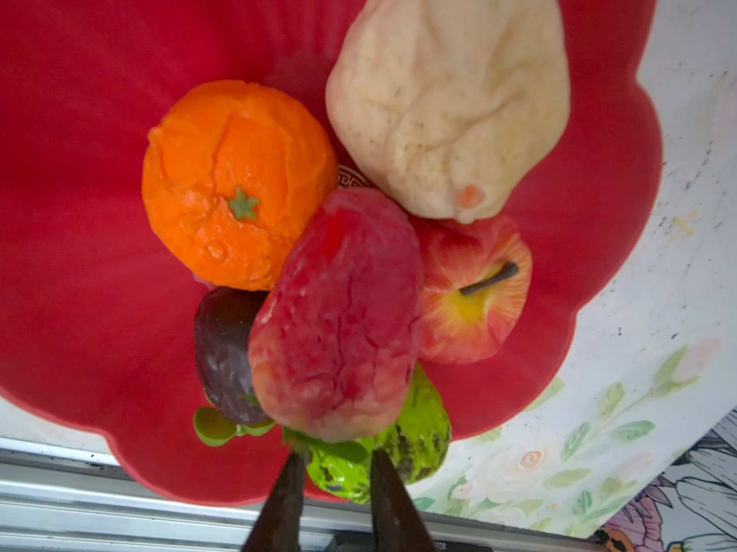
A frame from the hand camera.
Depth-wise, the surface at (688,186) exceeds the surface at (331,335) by 13.9 cm.
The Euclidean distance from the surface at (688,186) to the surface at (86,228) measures 32.0 cm.
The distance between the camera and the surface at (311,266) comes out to 8.0 cm.
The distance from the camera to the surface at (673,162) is 20.4 cm.
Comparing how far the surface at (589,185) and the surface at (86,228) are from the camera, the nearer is the surface at (86,228).
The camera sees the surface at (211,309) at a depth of 11.6 cm.
